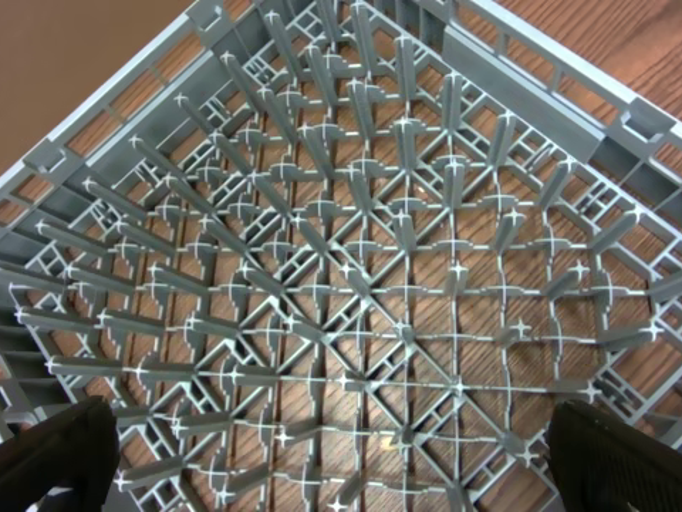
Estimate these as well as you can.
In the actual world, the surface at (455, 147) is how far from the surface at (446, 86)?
approx. 5.9 centimeters
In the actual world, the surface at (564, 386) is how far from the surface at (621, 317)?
approx. 7.4 centimeters
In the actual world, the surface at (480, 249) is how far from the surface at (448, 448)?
approx. 16.1 centimeters
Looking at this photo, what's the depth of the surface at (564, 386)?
approx. 33.7 centimeters
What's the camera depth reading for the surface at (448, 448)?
approx. 35.3 centimeters
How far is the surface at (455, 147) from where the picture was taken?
approx. 41.2 centimeters
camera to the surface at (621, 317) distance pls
approx. 35.6 centimeters
